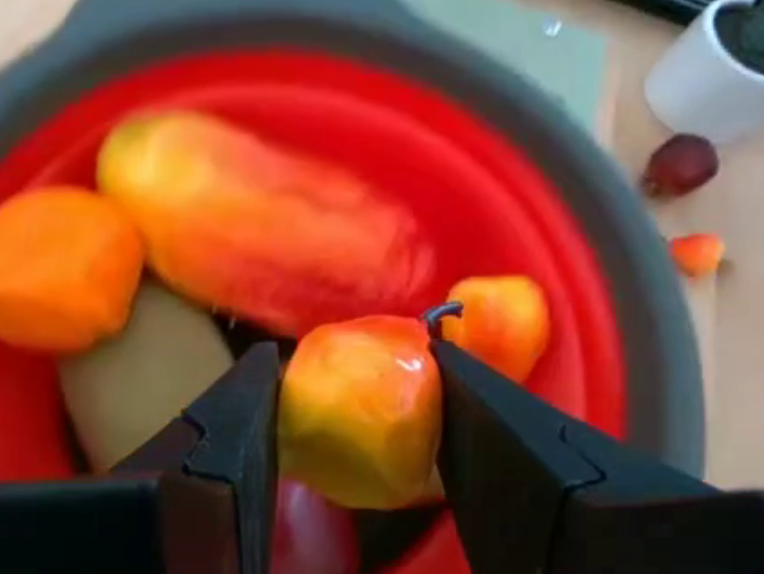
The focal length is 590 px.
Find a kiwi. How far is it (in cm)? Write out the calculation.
Position in the image: (143, 373)
Edge pixels: (74, 428), (203, 311)
Size in pixels = √((203 − 74)² + (428 − 311)²) = 174 px
True size ≈ 4.5 cm
Distance from the camera = focal length × true size ÷ size in pixels = 590 × 4.5 ÷ 174 = 15.3 cm
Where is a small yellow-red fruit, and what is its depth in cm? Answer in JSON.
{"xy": [362, 404], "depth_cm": 8.7}
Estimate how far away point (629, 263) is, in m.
0.161
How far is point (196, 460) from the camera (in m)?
0.064
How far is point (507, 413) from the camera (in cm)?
7.5
